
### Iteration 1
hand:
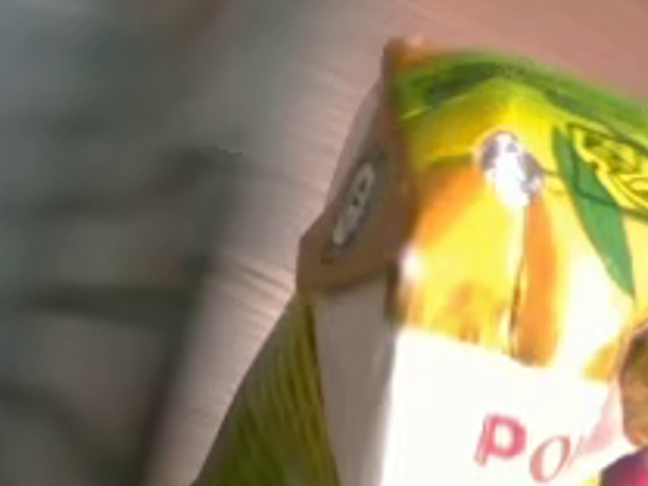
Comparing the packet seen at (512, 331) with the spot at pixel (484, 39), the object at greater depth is the spot at pixel (484, 39).
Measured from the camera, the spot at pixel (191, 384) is 45.2 centimeters away.
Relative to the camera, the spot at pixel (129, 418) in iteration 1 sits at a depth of 44.4 centimeters.
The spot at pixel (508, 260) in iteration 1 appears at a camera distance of 6.7 centimeters.

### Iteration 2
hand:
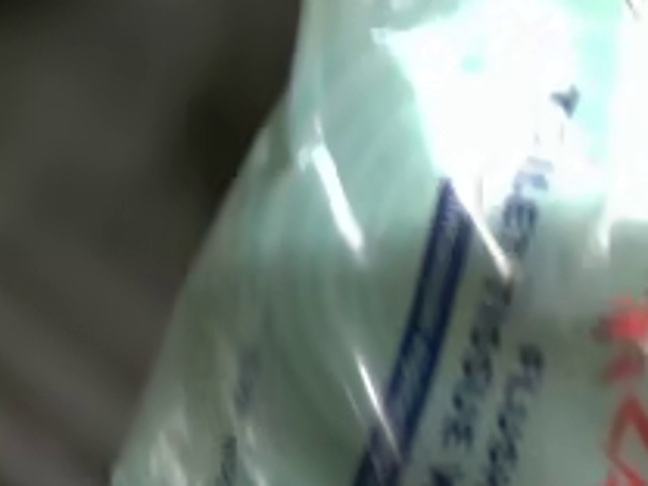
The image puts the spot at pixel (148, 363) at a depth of 14.8 centimeters.
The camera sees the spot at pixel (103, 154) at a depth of 14.2 centimeters.

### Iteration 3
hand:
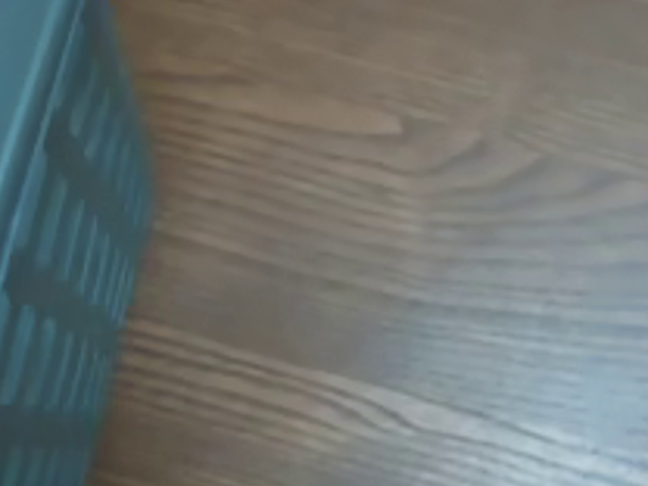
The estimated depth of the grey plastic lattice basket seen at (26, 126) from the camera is 18.3 centimeters.
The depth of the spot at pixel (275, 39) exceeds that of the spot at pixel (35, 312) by 20.7 centimeters.
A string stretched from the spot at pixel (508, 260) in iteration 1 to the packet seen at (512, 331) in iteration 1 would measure 0.5 centimeters.

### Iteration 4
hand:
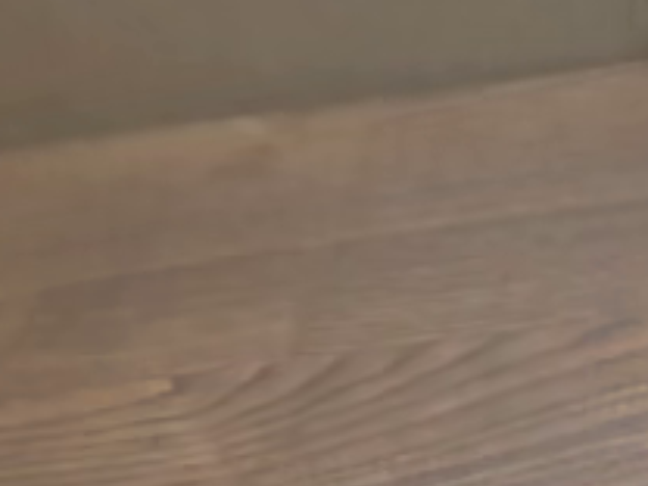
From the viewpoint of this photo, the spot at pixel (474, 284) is 43.6 centimeters away.
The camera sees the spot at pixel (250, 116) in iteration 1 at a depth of 46.8 centimeters.
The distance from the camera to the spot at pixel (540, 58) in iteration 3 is 47.8 centimeters.
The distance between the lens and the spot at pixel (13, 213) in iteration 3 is 18.5 centimeters.
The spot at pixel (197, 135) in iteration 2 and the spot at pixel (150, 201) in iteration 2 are 1.2 centimeters apart.
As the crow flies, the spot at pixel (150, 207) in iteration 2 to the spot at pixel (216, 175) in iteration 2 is 1.0 centimeters.
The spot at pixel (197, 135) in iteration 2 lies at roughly 14.0 centimeters from the camera.
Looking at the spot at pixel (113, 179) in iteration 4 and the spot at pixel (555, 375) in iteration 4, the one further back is the spot at pixel (113, 179) in iteration 4.
